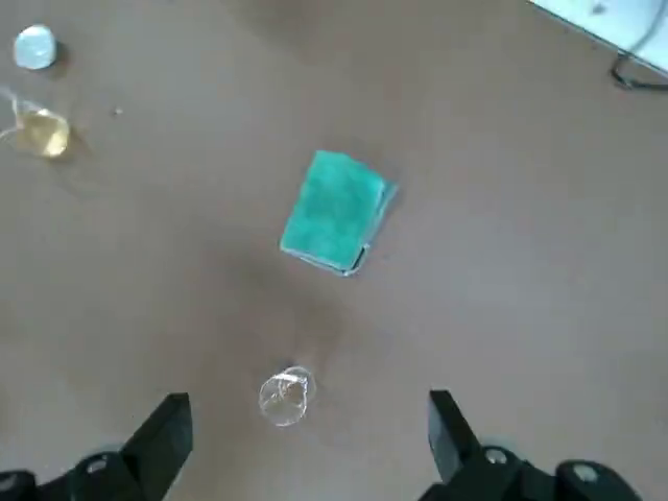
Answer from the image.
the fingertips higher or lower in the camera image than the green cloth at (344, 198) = lower
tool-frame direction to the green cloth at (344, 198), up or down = up
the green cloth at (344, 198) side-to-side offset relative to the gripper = 0.02 meters right
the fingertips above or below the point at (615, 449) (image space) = above
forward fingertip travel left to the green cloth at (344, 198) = 0.39 meters
